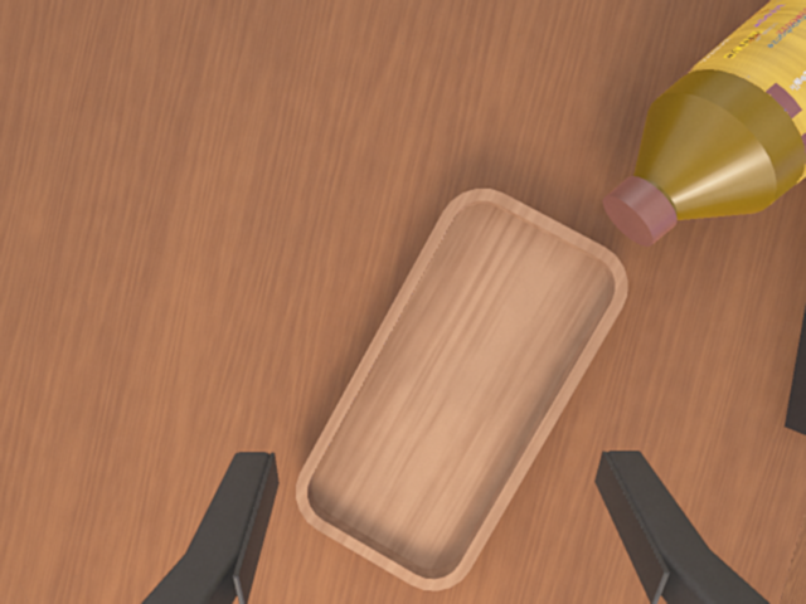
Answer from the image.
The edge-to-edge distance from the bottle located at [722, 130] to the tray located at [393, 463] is 1.0 cm.
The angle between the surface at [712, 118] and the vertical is 47 deg.
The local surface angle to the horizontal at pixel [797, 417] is 90 deg.
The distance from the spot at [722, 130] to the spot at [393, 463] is 21.3 cm.
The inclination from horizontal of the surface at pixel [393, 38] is 0 deg.
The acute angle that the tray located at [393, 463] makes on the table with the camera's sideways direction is 61 deg.
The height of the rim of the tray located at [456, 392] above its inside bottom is 0.9 cm.
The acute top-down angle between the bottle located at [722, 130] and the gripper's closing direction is 41 deg.
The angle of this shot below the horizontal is 85 deg.
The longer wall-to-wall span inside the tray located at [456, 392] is 18.6 cm.
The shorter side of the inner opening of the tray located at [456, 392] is 8.8 cm.
